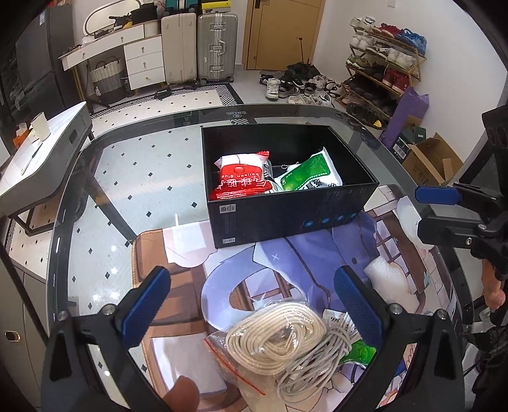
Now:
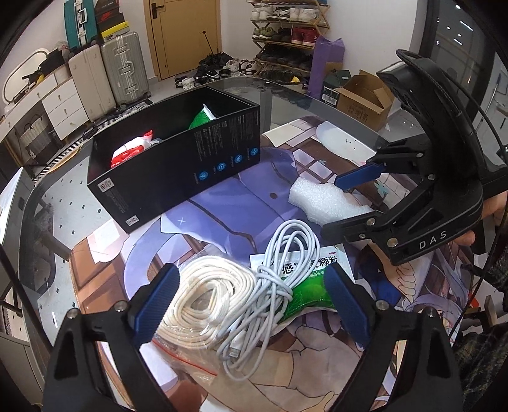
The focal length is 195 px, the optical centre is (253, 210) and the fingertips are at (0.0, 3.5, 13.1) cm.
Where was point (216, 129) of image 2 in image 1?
[342, 194]
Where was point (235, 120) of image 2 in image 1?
[358, 191]
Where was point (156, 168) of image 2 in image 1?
[278, 208]
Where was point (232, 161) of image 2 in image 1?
[335, 218]
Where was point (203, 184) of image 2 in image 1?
[303, 229]
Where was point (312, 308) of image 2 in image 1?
[351, 362]
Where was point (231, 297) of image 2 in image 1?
[304, 341]
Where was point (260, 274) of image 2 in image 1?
[337, 332]
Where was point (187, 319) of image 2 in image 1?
[265, 351]
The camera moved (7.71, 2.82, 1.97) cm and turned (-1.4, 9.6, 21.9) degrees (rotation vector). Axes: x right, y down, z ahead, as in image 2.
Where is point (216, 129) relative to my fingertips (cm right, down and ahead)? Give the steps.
Same point in image 1: (342, 194)
Lens distortion: too large to triangulate
Depth ≈ 16.4 cm
Right of the camera ≈ -3.4 cm
Down from the camera ≈ -7.3 cm
From the fingertips = (right, down, depth) - fingertips = (-3.4, -7.3, 16.4) - (0.0, 3.5, 13.1) = (-3.4, -10.8, 3.3) cm
Between the fingers? no
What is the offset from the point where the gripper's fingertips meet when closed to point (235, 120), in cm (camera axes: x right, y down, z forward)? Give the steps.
Same point in image 1: (358, 191)
Lens distortion: too large to triangulate
Depth ≈ 17.1 cm
Right of the camera ≈ -1.6 cm
Down from the camera ≈ -8.5 cm
From the fingertips = (right, down, depth) - fingertips = (-1.6, -8.5, 17.1) - (0.0, 3.5, 13.1) = (-1.6, -12.0, 4.0) cm
Between the fingers? no
